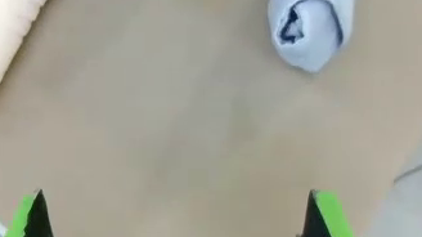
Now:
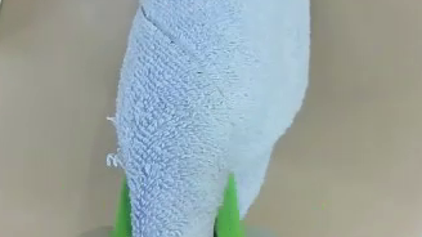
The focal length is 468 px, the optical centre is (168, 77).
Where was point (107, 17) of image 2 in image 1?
out of view
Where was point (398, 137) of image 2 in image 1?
[391, 91]
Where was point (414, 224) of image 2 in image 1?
[398, 158]
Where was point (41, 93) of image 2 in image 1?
[190, 19]
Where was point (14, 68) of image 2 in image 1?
[177, 1]
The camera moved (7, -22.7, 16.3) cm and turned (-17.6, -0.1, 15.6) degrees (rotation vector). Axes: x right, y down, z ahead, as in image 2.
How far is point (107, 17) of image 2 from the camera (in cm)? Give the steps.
In image 1: out of view, so can't triangulate
Estimated depth ≈ 28.1 cm
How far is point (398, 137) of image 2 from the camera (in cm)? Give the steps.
In image 1: (391, 91)
Lens distortion: too large to triangulate
Estimated depth ≈ 27.4 cm
